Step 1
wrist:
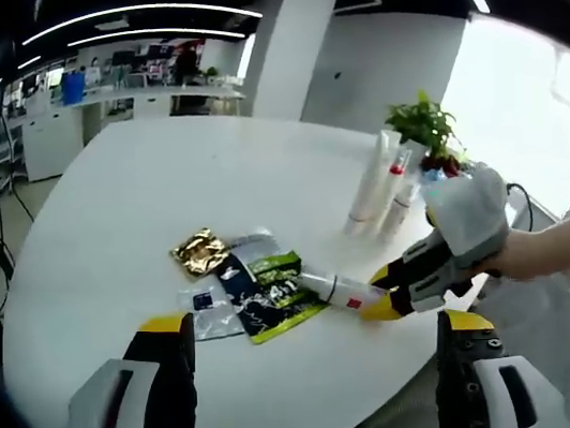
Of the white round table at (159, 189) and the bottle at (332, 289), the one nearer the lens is the bottle.
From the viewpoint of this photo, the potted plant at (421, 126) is 80.2 cm away.
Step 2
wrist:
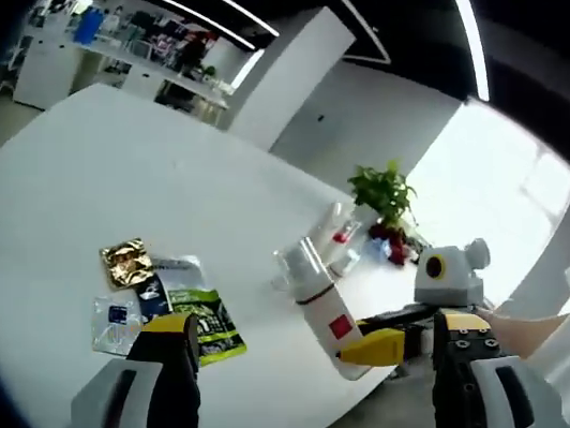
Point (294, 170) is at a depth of 136.5 cm.
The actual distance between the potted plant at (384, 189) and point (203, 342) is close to 99.8 cm.
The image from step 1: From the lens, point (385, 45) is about 206.8 cm away.
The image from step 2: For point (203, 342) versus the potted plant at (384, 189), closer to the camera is point (203, 342).
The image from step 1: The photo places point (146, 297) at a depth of 20.6 cm.
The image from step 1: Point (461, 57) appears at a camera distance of 138.2 cm.
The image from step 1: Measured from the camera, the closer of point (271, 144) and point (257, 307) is point (257, 307).
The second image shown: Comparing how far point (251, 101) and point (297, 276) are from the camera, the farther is point (251, 101).
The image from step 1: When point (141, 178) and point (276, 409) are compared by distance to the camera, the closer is point (276, 409).
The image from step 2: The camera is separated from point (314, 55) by 231.9 cm.
